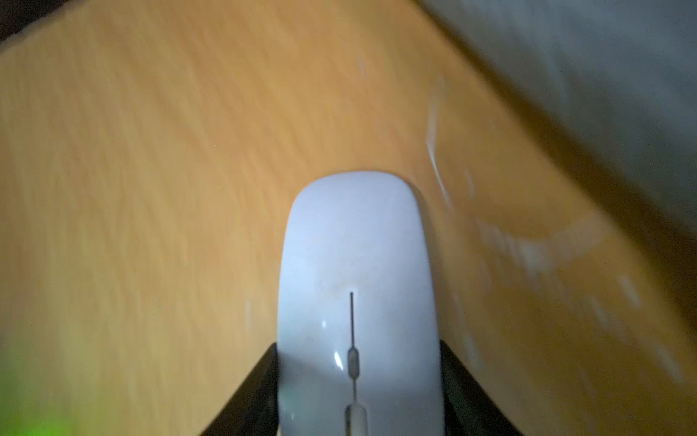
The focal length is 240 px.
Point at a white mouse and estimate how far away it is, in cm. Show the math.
Location: (354, 262)
Edge pixels: (278, 304), (434, 303)
Span in pixels = sqrt((434 - 278)^2 + (304 - 303)^2) = 156 px
True span: about 5.6 cm
Depth = focal length * true span / span in pixels = 240 * 5.6 / 156 = 8.6 cm
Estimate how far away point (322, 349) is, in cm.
8.1
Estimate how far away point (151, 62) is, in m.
0.17
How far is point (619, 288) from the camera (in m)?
0.10
